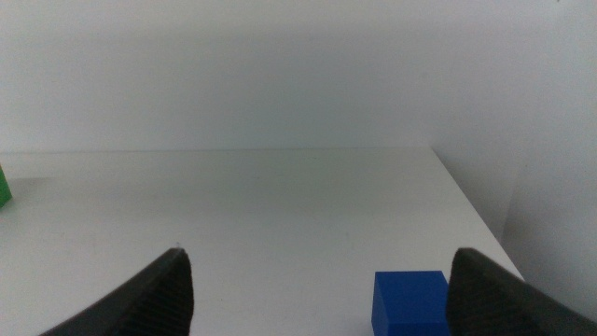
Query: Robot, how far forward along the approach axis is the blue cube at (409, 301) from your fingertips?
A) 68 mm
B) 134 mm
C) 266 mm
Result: B
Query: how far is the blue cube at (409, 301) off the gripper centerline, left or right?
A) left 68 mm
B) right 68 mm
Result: B
